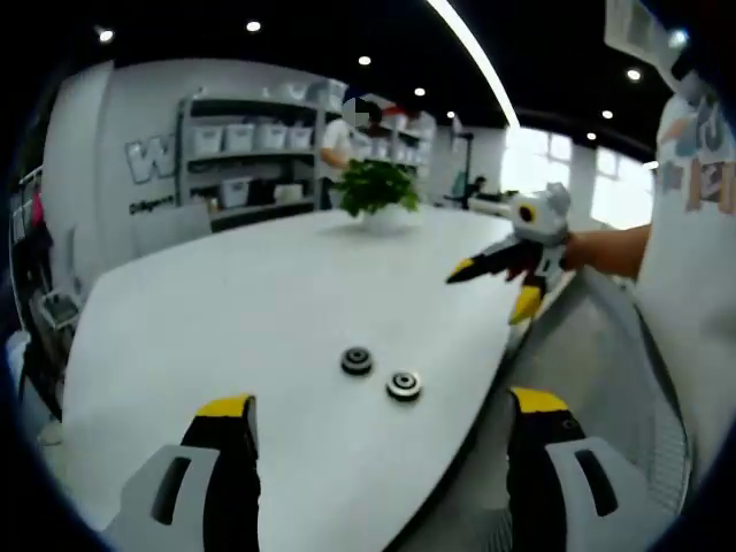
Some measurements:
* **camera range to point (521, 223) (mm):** 287
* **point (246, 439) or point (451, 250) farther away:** point (451, 250)
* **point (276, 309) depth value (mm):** 435
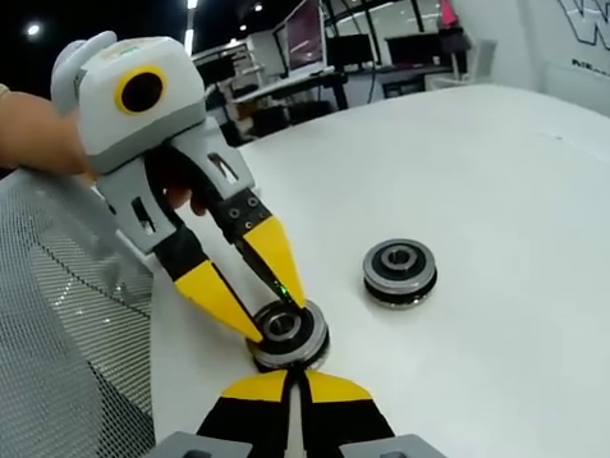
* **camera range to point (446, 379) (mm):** 98
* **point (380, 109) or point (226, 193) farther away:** point (380, 109)
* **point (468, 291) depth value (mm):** 135
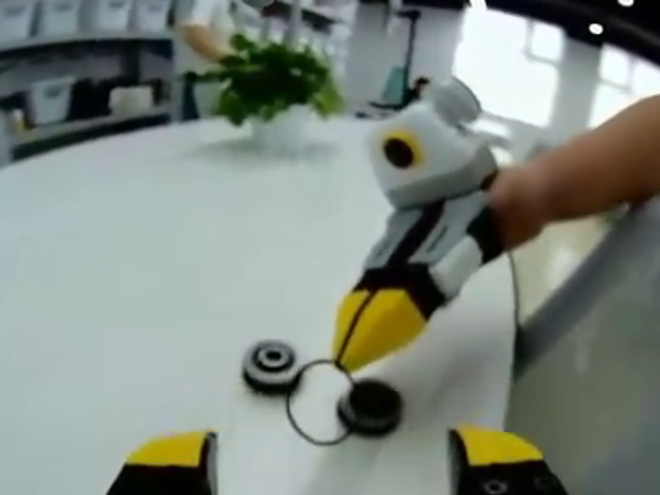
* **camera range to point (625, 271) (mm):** 242
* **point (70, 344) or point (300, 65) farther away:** point (300, 65)
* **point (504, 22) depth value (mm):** 3861
